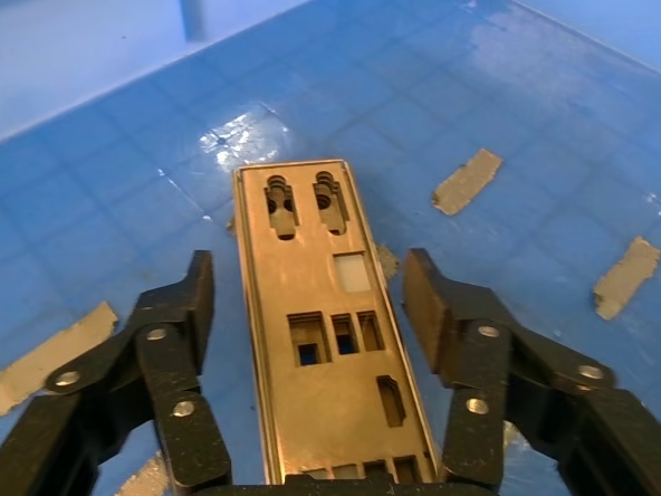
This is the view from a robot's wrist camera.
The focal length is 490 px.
Guess how far the surface at <632, 408> is from the lens. Report lengths in mm. Roughly is fine.

about 95 mm

Estimate the distance from the camera to the surface at <49, 411>. Report lengths in mm. Roughly is fine.

about 86 mm

Is the surface at <300, 303> in front of the surface at <191, 184>, as seen from the camera?

yes

Distance of the surface at <463, 289> from the lens in mm? Roughly is fine.

about 143 mm

Find the depth of the surface at <107, 388>. Report lengths in mm. Roughly is fine.

about 98 mm

